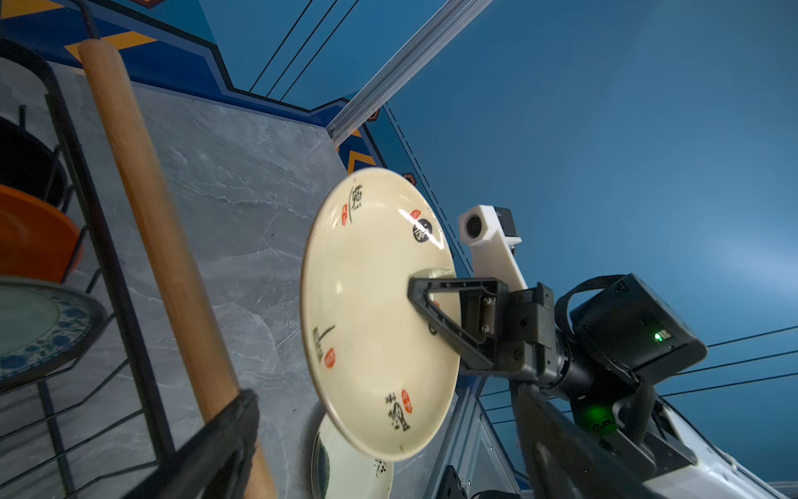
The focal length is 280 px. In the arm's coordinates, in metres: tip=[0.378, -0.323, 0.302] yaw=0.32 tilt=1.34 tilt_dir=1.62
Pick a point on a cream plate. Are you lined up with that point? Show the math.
Cream plate: at (383, 366)
Going straight down, the gripper lands at: (120, 479)
Offset right in the picture ≈ 0.051 m
Offset up in the picture ≈ 0.038 m
Picture right, in the arm's axes = (cos(yaw), sin(yaw)) = (cos(0.32), sin(0.32)) = (0.949, 0.315)
Picture up, in the arm's axes = (-sin(yaw), cos(yaw)) = (-0.315, 0.949)
Move = offset right × picture right + offset up × picture up = 0.051 × (0.949, 0.315) + 0.038 × (-0.315, 0.949) = (0.036, 0.052) m
Target = tip + move = (0.378, -0.323) + (0.036, 0.052) = (0.414, -0.271) m
Distance to move = √(0.036² + 0.052²) = 0.063 m
Lined up (within 0.02 m)? 0.063 ≥ 0.02, so no
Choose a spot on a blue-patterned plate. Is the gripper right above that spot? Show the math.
Blue-patterned plate: at (62, 326)
Going straight down, the gripper lands at: (120, 479)
Offset right in the picture ≈ -0.088 m
Offset up in the picture ≈ 0.067 m
Picture right, in the arm's axes = (cos(yaw), sin(yaw)) = (cos(0.32), sin(0.32)) = (0.949, 0.315)
Picture up, in the arm's axes = (-sin(yaw), cos(yaw)) = (-0.315, 0.949)
Move = offset right × picture right + offset up × picture up = -0.088 × (0.949, 0.315) + 0.067 × (-0.315, 0.949) = (-0.105, 0.036) m
Target = tip + move = (0.378, -0.323) + (-0.105, 0.036) = (0.273, -0.287) m
Distance to move = √((-0.105)² + 0.036²) = 0.111 m
Lined up (within 0.02 m)? 0.111 ≥ 0.02, so no
